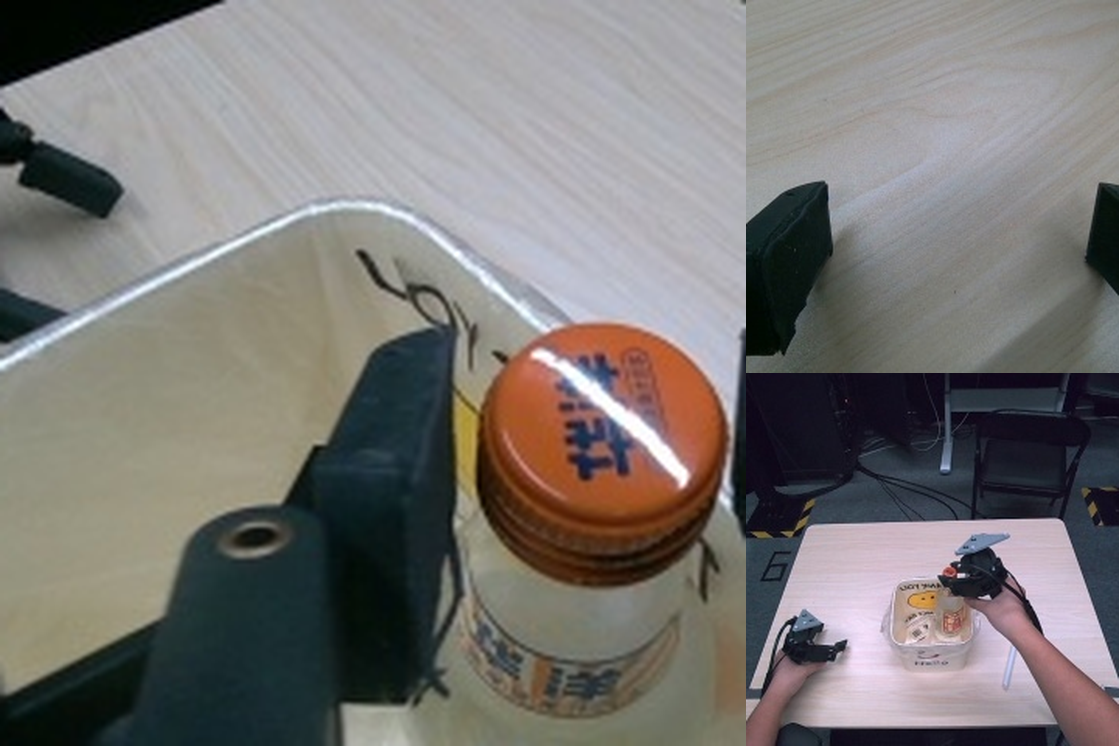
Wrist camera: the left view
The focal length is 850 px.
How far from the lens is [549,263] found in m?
0.380

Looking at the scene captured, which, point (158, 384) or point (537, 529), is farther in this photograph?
point (158, 384)

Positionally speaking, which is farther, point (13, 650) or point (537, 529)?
point (13, 650)

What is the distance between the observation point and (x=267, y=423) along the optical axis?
0.836 feet

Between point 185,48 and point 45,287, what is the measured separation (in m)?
0.178

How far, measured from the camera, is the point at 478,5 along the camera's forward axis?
50.1cm

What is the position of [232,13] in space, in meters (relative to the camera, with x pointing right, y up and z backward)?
(-0.081, 0.214, -0.517)

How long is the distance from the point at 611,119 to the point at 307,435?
266 mm

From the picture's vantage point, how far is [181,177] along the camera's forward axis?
441 mm

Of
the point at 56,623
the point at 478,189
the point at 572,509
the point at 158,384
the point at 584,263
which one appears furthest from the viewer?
the point at 478,189

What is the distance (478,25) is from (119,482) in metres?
0.368

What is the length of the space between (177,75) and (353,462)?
0.459m

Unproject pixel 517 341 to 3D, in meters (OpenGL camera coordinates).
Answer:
(0.034, 0.007, -0.192)

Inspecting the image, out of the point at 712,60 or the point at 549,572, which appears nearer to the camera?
the point at 549,572

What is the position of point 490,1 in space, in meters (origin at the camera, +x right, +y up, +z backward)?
(0.071, 0.225, -0.502)

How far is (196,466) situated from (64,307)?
0.603 feet

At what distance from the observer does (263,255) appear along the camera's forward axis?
0.695ft

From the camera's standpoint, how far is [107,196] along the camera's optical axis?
419 mm

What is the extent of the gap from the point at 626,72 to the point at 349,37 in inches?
6.35

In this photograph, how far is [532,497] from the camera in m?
0.084

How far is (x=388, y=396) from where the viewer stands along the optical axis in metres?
0.087

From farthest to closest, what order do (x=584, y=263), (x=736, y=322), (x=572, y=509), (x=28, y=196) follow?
(x=28, y=196) > (x=584, y=263) > (x=736, y=322) > (x=572, y=509)

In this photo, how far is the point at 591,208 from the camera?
1.299 ft
